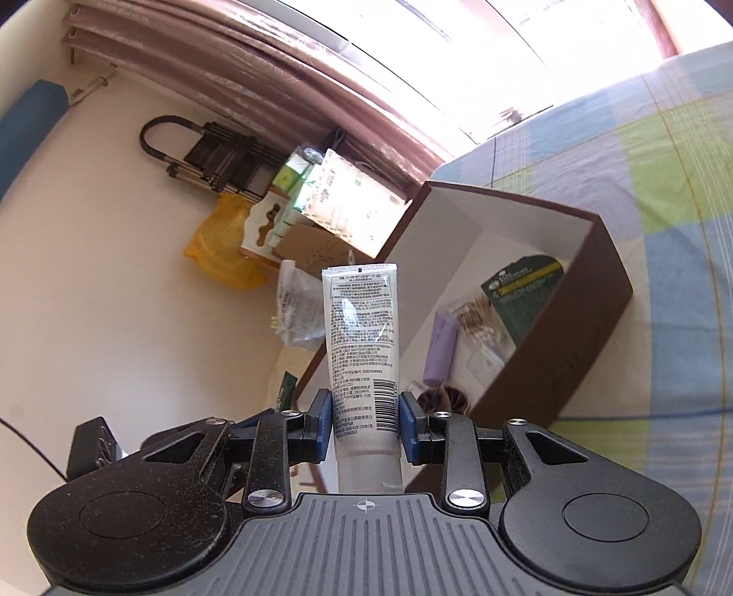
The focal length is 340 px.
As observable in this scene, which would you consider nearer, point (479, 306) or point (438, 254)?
point (479, 306)

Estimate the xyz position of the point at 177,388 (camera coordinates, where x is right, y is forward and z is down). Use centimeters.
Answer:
(-87.9, 140.7, 32.7)

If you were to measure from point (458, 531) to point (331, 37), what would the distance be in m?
1.77

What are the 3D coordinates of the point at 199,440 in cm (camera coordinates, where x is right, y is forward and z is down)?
(-4.6, 8.2, 3.4)

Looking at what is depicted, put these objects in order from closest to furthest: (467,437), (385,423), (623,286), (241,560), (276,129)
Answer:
(241,560) → (467,437) → (385,423) → (623,286) → (276,129)

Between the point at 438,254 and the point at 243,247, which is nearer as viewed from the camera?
the point at 438,254

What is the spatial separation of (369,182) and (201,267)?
32.65 inches

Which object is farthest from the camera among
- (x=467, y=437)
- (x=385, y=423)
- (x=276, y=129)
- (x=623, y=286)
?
(x=276, y=129)

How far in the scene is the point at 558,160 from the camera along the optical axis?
14.74 inches

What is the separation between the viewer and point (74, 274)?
115.4cm

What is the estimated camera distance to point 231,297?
1.60 meters

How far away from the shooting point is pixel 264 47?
3.430 ft

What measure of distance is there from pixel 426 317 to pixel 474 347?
0.11m

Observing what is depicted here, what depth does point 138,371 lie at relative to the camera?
1306mm

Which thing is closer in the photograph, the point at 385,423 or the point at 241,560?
the point at 241,560

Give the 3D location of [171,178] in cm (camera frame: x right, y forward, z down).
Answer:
(-100.2, 145.4, -72.1)

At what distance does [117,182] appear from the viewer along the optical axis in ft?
4.26

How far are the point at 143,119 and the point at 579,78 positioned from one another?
228.9cm

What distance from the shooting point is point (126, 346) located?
1.28 meters

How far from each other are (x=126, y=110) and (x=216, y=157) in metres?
0.69

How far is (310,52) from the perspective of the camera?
1109 mm

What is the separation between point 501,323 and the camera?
346mm

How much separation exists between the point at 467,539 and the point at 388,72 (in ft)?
5.95
